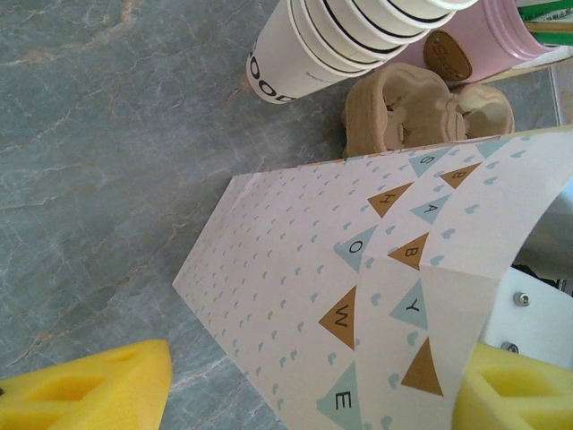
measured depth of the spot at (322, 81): 272 mm
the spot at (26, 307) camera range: 253 mm
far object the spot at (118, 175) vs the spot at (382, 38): the spot at (118, 175)
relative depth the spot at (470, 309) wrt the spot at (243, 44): -262 mm
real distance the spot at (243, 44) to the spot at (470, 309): 330 mm
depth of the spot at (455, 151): 117 mm
